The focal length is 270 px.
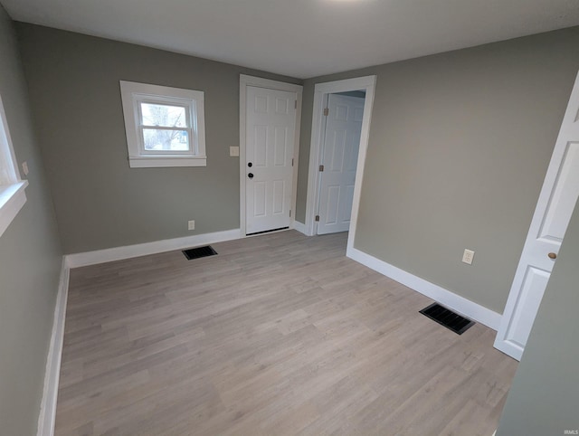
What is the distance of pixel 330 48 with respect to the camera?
246 cm

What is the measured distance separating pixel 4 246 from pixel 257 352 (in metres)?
1.50

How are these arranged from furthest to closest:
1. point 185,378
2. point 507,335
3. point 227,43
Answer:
1. point 227,43
2. point 507,335
3. point 185,378

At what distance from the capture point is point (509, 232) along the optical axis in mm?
2129

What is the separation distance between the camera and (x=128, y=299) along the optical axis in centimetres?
242

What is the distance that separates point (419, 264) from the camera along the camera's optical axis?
110 inches

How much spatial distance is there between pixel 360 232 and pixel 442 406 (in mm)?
1999

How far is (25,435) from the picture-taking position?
3.36 ft

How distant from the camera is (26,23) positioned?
2256 mm

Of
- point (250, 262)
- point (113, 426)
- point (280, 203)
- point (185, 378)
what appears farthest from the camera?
point (280, 203)

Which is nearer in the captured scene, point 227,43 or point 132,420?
point 132,420

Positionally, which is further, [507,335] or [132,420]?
[507,335]

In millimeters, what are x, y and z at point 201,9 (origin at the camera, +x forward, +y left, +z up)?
(1819, 596, 1408)

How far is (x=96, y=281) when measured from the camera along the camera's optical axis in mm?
2664

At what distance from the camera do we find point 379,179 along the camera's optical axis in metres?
3.04

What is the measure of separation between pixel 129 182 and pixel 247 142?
1523mm

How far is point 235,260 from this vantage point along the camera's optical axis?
3307 mm

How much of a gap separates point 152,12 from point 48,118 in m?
1.48

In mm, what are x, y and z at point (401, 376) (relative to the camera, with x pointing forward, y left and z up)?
(1775, -736, -1046)

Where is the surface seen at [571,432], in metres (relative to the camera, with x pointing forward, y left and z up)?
(1.10, -1.15, -0.88)

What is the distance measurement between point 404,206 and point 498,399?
171 centimetres

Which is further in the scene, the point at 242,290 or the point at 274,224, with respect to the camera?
the point at 274,224

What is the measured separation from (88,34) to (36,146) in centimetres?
112
